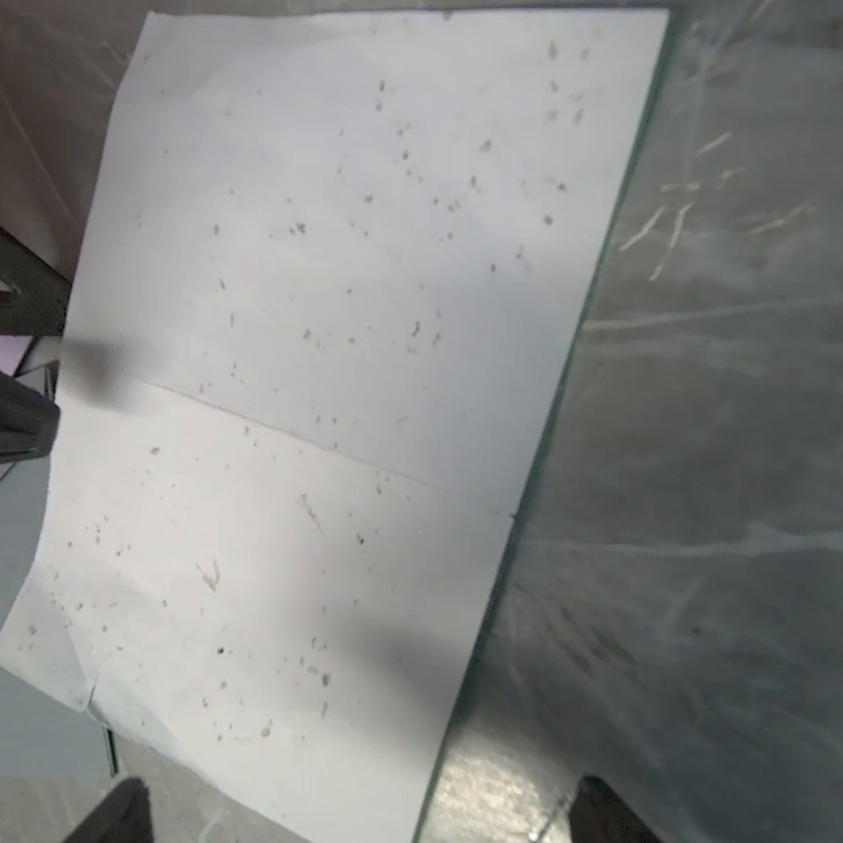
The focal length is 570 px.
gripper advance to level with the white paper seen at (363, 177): 8cm
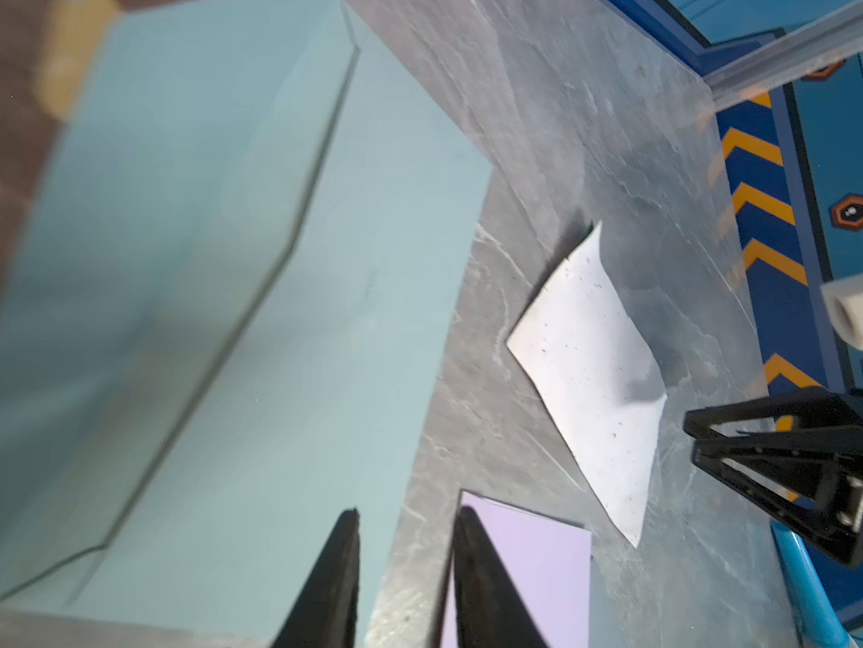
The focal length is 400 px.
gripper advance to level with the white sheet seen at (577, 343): 16cm
